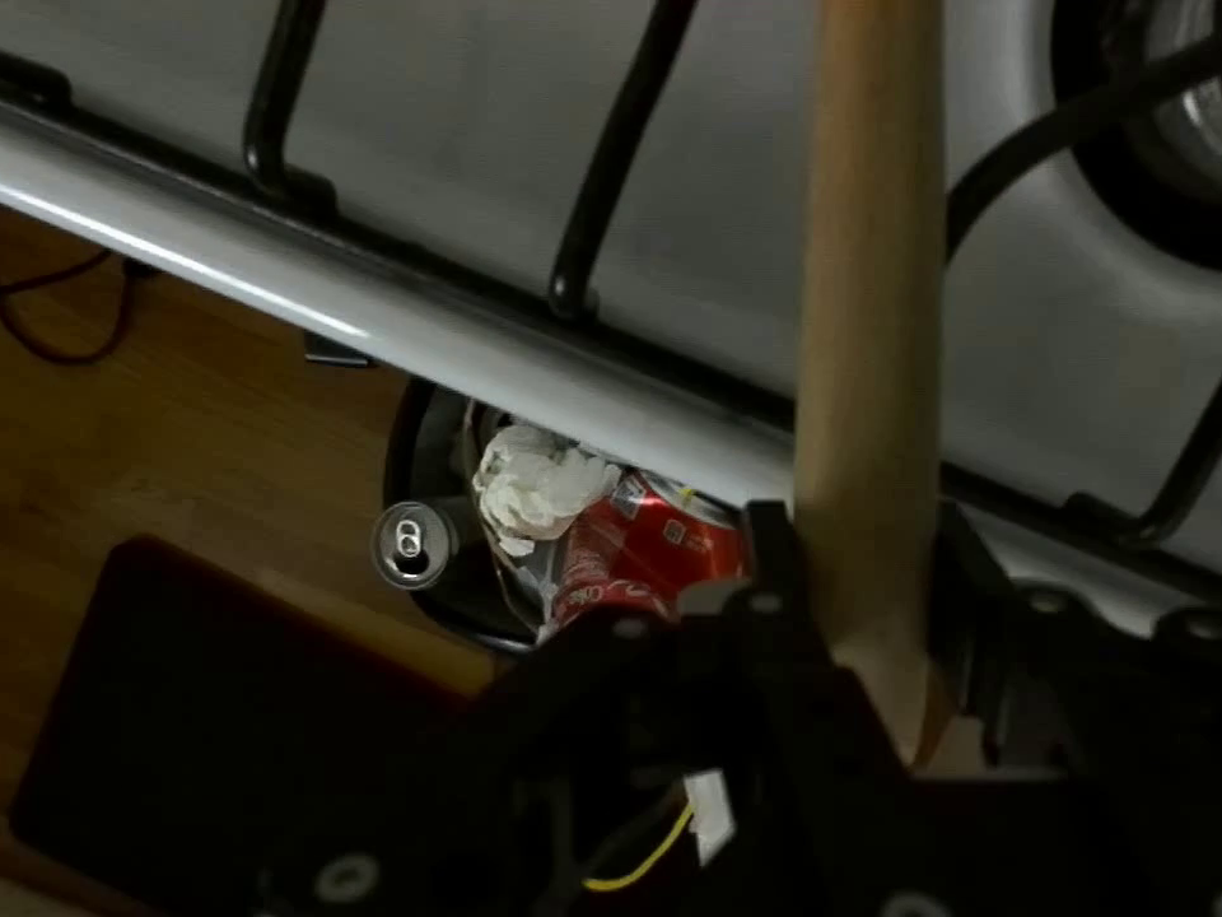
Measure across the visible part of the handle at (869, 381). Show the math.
Physical span ≈ 2.3 cm
Edges: (798, 380), (939, 383)
Span in pixels = √((939 − 798)² + (383 − 380)²) = 141 px
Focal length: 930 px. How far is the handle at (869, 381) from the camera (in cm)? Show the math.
Depth = focal length × physical span ÷ span in pixels = 930 × 2.3 ÷ 141 = 15.2 cm
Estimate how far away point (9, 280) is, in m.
1.23
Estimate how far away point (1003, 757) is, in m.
0.13
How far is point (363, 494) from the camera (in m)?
1.27
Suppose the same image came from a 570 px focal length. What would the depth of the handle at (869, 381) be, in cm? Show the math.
Depth = focal length × physical span ÷ span in pixels = 570 × 2.3 ÷ 141 = 9.3 cm
